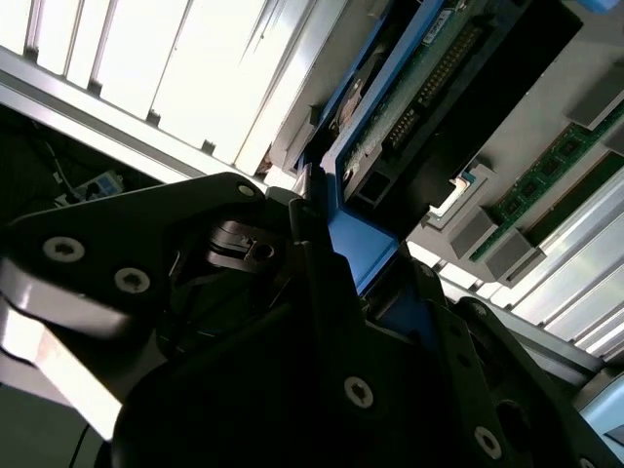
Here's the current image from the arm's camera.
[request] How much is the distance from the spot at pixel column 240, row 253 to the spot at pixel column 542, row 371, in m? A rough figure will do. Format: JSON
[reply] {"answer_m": 0.09}
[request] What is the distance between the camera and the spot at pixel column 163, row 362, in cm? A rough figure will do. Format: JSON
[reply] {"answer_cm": 7}
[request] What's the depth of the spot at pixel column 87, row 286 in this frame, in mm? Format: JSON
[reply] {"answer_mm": 63}
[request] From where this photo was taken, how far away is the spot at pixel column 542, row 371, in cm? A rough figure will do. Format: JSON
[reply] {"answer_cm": 10}
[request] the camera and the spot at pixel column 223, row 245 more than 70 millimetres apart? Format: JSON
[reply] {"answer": true}
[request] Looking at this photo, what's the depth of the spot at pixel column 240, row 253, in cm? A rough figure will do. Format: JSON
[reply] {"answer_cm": 11}
